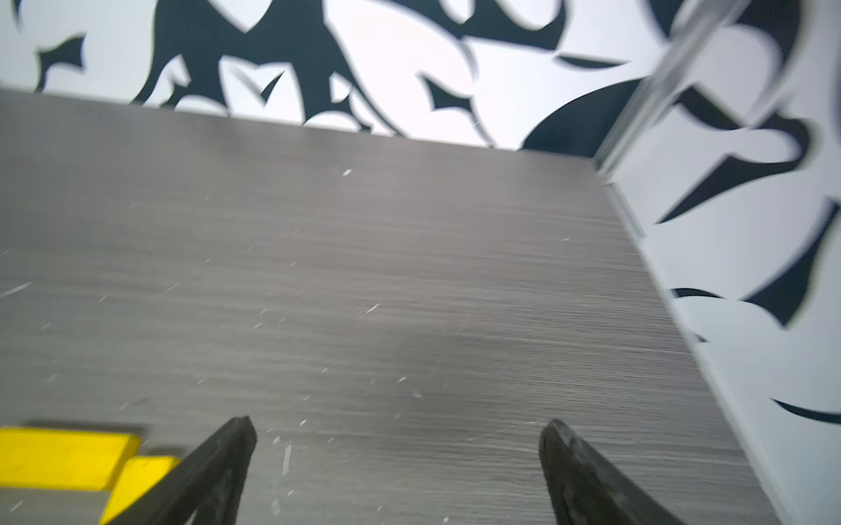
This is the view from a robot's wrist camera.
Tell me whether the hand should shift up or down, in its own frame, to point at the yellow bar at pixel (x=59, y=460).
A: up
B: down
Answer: B
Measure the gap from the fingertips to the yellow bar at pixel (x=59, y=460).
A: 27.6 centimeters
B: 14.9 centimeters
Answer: A
